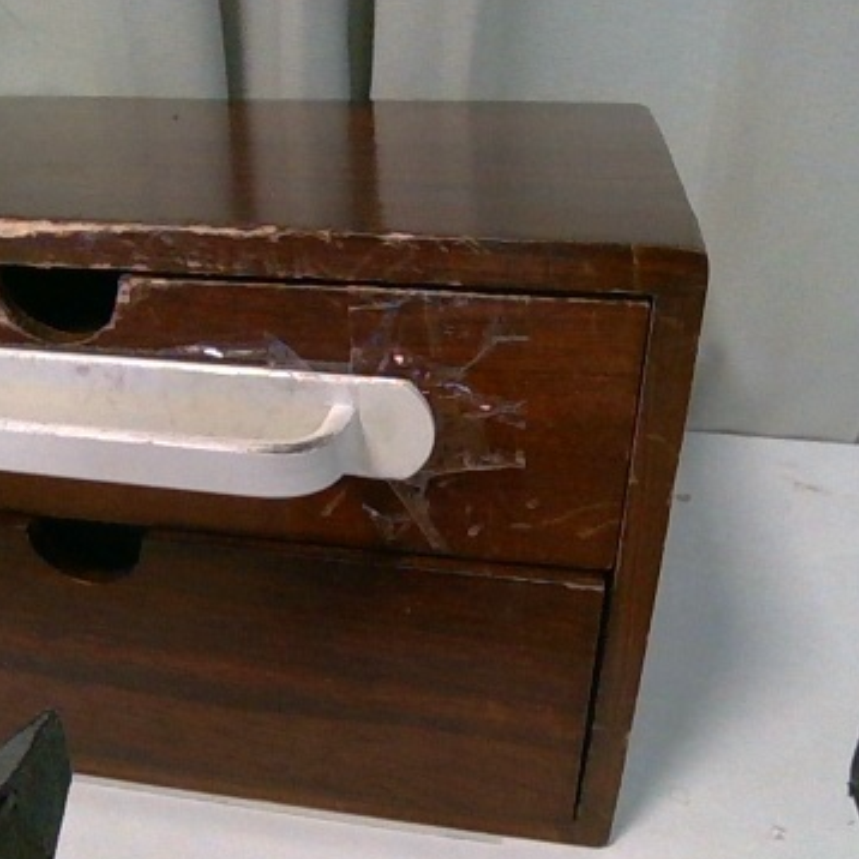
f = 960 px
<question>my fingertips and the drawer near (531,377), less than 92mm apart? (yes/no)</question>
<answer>no</answer>
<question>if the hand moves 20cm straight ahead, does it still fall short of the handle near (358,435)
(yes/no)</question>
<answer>no</answer>
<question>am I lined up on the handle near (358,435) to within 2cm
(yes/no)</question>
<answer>no</answer>
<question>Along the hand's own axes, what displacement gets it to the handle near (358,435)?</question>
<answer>10mm left, 41mm down, 161mm forward</answer>
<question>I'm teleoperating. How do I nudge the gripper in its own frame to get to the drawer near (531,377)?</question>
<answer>35mm right, 23mm down, 157mm forward</answer>
